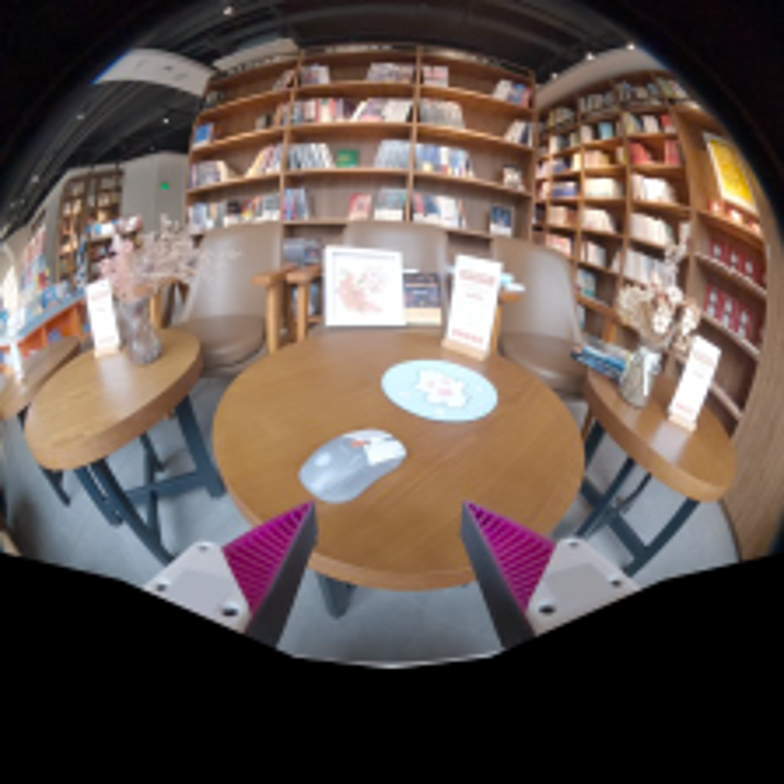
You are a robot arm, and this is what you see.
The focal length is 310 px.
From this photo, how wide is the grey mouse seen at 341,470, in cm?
About 6 cm.

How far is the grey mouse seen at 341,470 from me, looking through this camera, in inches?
About 12 in.

